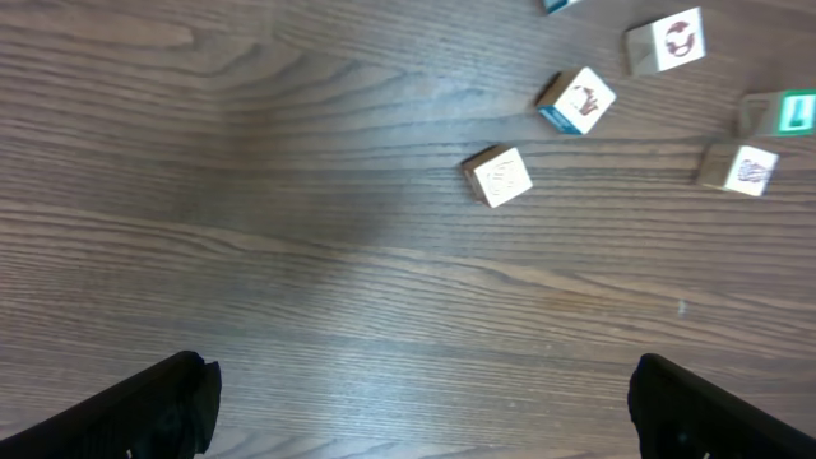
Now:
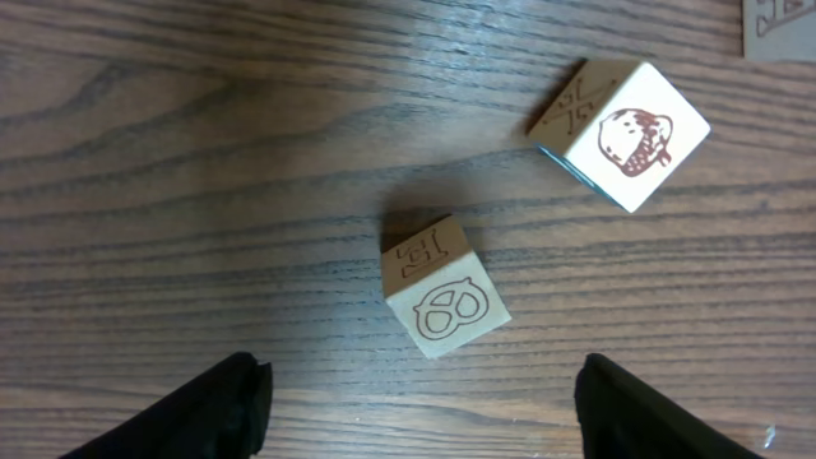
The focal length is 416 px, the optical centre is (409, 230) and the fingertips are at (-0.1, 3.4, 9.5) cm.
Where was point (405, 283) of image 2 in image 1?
[483, 163]
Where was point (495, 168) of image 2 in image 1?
[520, 123]
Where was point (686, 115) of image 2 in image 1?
[604, 90]
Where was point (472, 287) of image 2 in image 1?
[514, 166]
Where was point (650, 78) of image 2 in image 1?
[588, 73]
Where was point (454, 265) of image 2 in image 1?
[506, 154]
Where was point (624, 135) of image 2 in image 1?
[579, 97]
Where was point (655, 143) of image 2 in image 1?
[592, 101]
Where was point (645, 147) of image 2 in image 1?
[588, 102]
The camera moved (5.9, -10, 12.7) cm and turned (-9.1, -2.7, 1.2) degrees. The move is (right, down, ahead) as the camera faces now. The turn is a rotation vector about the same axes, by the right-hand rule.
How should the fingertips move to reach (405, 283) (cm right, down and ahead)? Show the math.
In image 1: (483, 163)
Lens distortion: small
Without the rotation = (483, 163) rotated by (9.1, 2.7, -1.2) degrees = (505, 90)
Parallax in y = 90 - 283 = -193 px
Pixels from centre = 90 - 230 = -140 px
Depth = (focal length * move down - pixels from centre * move ahead) / parallax = (416 * (-10) - (-140) * 12.7) / (-193) = (-4160 - (-1778)) / (-193) = -2382 / (-193) = 12.3 cm
Right of the camera = (x - centre x) * depth / focal length = (405 - 409) * 12.3 / 416 = -0.1 cm
Down from the camera = (y - centre y) * depth / focal length = (283 - 230) * 12.3 / 416 = 1.6 cm
From the fingertips = (right, down, depth) - fingertips = (-0.1, 1.6, 12.3) - (-0.1, 3.4, 9.5) = (0.0, -1.8, 2.8) cm
Between the fingers? no
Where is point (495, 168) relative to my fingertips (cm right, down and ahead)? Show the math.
In image 1: (520, 123)
Lens distortion: small
Without the rotation = (520, 123) rotated by (9.1, 2.7, -1.2) degrees = (545, 44)
Parallax in y = 44 - 168 = -124 px
Pixels from centre = 44 - 230 = -186 px
Depth = (focal length * move down - pixels from centre * move ahead) / parallax = (416 * (-10) - (-186) * 12.7) / (-124) = (-4160 - (-2362.2)) / (-124) = -1797.8 / (-124) = 14.5 cm
Right of the camera = (x - centre x) * depth / focal length = (495 - 409) * 14.5 / 416 = 3.0 cm
Down from the camera = (y - centre y) * depth / focal length = (168 - 230) * 14.5 / 416 = -2.2 cm
From the fingertips = (right, down, depth) - fingertips = (3.0, -2.2, 14.5) - (-0.1, 3.4, 9.5) = (3.1, -5.6, 5.0) cm
Between the fingers? no
